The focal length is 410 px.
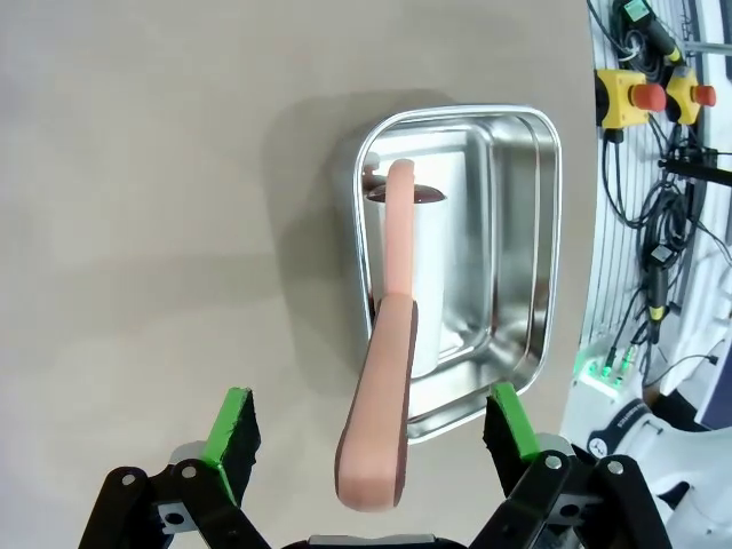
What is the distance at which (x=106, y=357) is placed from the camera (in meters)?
0.20

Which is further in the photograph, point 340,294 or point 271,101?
point 340,294

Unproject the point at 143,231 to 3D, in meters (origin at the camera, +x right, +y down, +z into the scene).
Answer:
(-0.112, -0.025, 0.189)

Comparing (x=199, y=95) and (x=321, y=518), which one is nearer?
(x=199, y=95)

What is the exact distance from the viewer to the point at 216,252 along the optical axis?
0.21 metres

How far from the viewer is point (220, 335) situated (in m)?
0.22

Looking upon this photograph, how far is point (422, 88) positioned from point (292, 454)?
254 millimetres

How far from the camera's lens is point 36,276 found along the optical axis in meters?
0.17

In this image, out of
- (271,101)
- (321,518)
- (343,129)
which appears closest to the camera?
(271,101)

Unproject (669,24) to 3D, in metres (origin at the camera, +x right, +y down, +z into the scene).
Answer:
(0.556, -0.468, 0.501)

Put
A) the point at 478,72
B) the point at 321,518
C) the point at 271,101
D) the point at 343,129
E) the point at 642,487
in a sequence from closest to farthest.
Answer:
the point at 642,487
the point at 271,101
the point at 343,129
the point at 478,72
the point at 321,518

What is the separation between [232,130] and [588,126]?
0.888 ft

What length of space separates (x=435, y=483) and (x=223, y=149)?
33.0 centimetres

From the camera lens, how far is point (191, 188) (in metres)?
0.19

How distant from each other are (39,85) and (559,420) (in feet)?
1.73

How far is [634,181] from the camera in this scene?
1.849 ft

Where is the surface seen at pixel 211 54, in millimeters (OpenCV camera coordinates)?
(-75, -111, 173)

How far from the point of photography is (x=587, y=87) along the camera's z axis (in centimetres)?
27.6

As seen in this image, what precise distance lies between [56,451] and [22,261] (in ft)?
0.41

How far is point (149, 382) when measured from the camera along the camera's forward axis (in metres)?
0.21

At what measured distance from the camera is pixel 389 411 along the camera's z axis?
0.12 metres

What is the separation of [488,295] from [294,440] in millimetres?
170
